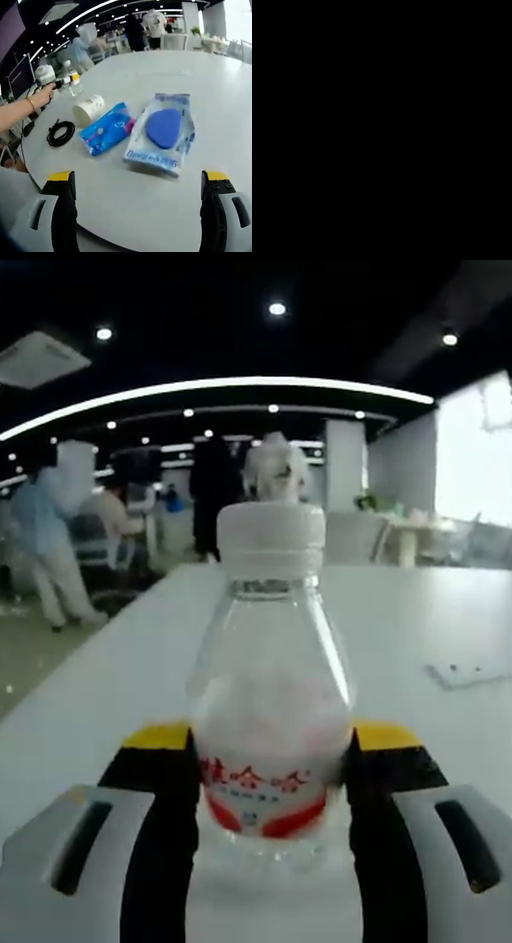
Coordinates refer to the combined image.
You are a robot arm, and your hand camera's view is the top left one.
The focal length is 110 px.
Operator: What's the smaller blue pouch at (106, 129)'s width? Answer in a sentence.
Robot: I'd say 6.9 cm.
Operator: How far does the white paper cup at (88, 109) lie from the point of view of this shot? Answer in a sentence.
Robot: It's 27.3 cm away.
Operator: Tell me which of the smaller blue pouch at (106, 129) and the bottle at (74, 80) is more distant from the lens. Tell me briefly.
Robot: The bottle.
